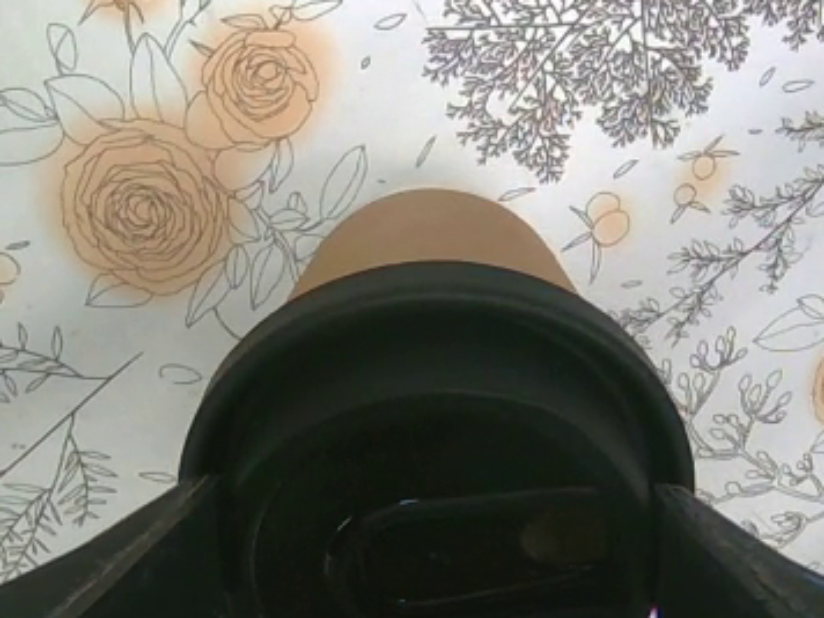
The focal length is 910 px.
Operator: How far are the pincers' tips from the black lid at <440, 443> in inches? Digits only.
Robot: 0.8
